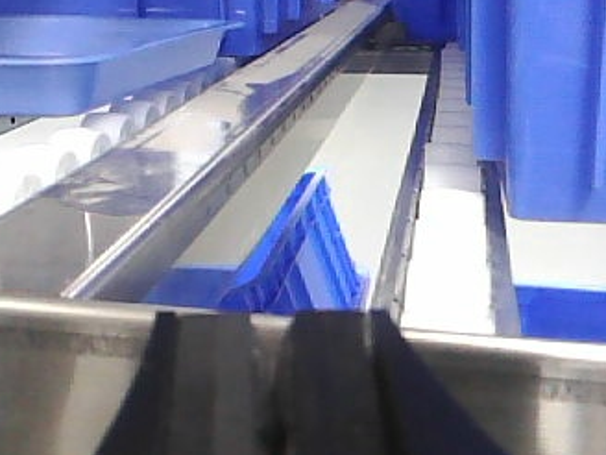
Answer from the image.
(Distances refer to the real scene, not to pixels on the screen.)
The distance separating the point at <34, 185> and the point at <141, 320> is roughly 19.0 centimeters.
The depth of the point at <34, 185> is 37.3 centimeters.
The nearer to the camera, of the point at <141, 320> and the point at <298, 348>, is the point at <298, 348>.
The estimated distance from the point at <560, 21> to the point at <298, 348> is 20.2 centimeters.
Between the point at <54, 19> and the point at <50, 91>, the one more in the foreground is the point at <50, 91>.
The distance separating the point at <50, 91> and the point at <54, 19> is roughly 26.0 centimeters.
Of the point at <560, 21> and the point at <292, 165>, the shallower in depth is the point at <560, 21>.
